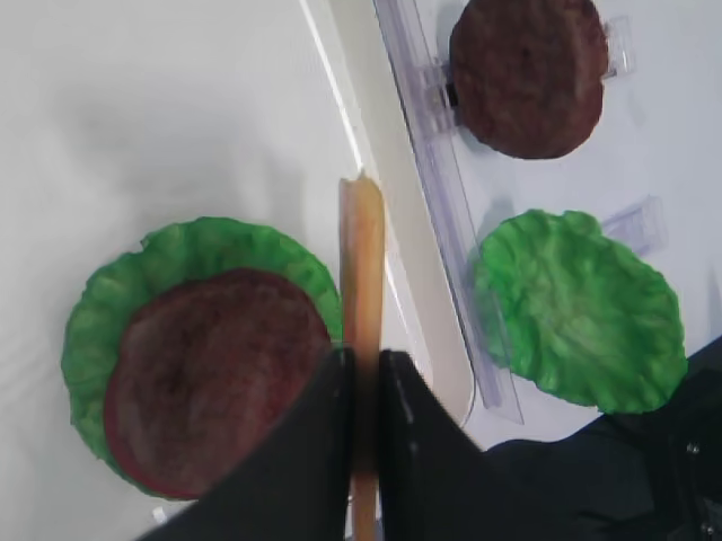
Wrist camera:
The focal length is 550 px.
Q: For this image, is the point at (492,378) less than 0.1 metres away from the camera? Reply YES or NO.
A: NO
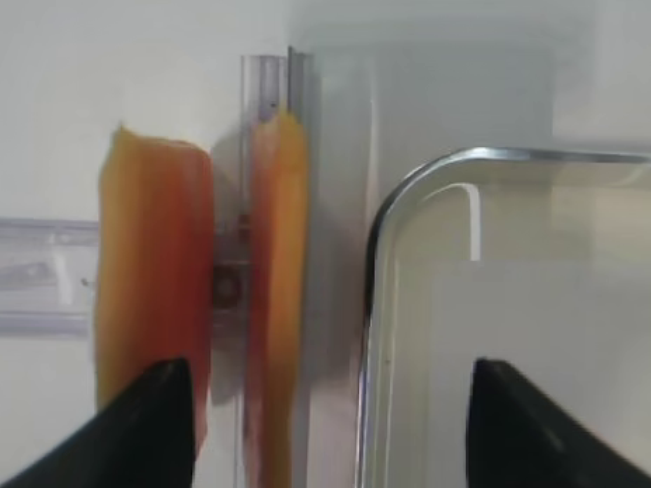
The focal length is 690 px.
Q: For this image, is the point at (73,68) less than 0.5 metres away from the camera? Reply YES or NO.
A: YES
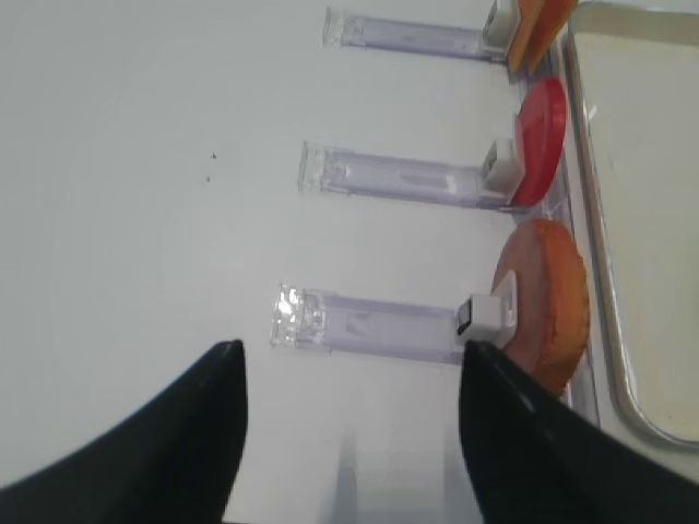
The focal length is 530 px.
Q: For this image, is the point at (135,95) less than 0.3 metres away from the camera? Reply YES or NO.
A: NO
